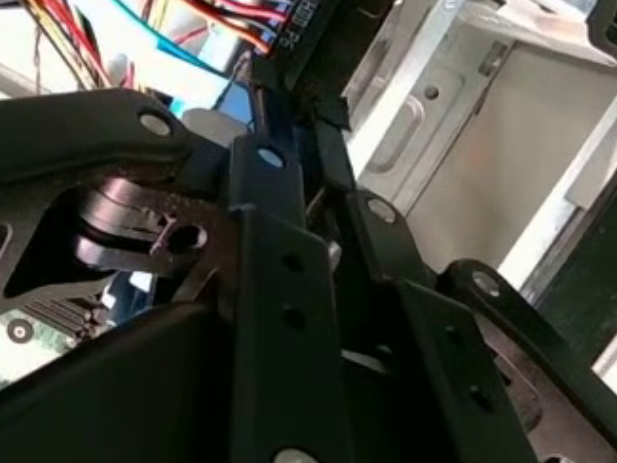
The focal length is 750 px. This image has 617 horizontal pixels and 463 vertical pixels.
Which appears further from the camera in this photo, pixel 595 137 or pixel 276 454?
pixel 595 137

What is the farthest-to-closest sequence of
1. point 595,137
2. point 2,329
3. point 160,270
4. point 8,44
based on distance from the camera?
point 2,329
point 8,44
point 595,137
point 160,270

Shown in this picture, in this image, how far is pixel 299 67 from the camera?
16.7 cm

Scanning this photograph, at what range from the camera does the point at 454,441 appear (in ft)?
0.26

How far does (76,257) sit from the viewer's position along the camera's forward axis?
10.7cm

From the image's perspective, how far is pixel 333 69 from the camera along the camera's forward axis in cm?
17.1

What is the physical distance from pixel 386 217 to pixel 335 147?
2.1cm

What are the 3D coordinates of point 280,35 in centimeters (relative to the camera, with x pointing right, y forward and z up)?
(-0.6, 16.0, 4.3)

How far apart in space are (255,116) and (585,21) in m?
0.08

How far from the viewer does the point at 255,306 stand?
0.08 metres

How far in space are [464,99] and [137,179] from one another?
9.61 inches

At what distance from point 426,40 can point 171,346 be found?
11.0 centimetres

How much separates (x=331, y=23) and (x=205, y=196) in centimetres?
7.1

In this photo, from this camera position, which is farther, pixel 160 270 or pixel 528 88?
pixel 528 88

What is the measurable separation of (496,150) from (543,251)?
0.338 ft

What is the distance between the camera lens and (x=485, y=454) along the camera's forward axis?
0.08 metres

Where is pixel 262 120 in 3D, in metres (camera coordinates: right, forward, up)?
(-0.009, 0.140, 0.021)

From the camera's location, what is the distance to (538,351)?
11.4 cm

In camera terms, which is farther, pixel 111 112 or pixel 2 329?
pixel 2 329

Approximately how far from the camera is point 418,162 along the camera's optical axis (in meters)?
0.34

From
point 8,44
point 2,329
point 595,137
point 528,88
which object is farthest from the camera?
point 2,329

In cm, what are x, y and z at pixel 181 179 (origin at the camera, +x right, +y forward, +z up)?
(-1.9, 11.1, 0.8)

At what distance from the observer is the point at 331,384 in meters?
0.08
